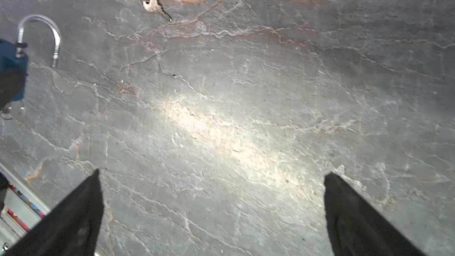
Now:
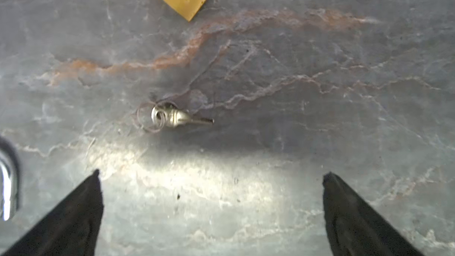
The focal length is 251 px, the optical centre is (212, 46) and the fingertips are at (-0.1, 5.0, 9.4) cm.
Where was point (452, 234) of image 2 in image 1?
[359, 175]
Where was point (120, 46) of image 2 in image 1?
out of view
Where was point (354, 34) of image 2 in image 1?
[314, 5]
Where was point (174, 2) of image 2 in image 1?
out of view
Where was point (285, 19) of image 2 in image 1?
out of view
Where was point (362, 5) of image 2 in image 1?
out of view
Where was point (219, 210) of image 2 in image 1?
[199, 99]
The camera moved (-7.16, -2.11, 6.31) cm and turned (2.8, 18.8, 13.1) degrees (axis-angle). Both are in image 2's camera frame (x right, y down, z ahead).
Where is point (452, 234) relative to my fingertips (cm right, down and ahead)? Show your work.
In image 1: (359, 175)
Lens distortion: small
Corrected for the turn = (359, 175) rotated by (-2.8, -18.8, -13.1) degrees = (288, 148)
Disparity in x = 288 − 452 = -164 px
Pixels from centre = 288 − 212 = 76 px
Depth = (focal length × move right − pixels from centre × move ahead) / disparity = (251 × (-7.16) − 76 × 6.31) / (-164) = (-1797.16 − 479.56) / (-164) = -2276.72 / (-164) = 13.9 cm
Right of the camera ≈ 13.3 cm
Down from the camera ≈ 9.8 cm
Offset = (right, down, depth) − fingertips = (13.3, 9.8, 13.9) − (-0.1, 5.0, 9.4) = (13.4, 4.8, 4.5) cm
Between the fingers? no
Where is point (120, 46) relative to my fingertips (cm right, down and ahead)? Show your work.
In image 1: out of view, so can't triangulate
Depth ≈ 13.5 cm
Right of the camera = (x − centre x) × depth / focal length = (120 − 212) × 13.5 / 251 = -4.9 cm
Down from the camera = (y − centre y) × depth / focal length = (46 − 46) × 13.5 / 251 = 0.0 cm
Offset = (right, down, depth) − fingertips = (-4.9, 0.0, 13.5) − (-0.1, 5.0, 9.4) = (-4.8, -5.0, 4.1) cm
Between the fingers? no
